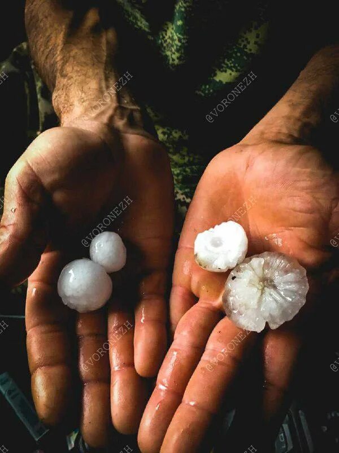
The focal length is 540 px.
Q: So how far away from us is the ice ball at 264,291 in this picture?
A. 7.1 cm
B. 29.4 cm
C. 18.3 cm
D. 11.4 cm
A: B.
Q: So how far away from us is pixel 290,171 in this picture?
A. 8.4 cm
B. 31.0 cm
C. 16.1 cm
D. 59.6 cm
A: B.
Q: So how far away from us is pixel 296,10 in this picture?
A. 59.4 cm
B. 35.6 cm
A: B.
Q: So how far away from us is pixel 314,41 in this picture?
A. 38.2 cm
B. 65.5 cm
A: A.
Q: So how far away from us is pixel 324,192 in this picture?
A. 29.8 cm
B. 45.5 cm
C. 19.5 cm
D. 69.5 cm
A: A.
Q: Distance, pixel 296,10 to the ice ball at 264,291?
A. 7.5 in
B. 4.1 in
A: A.
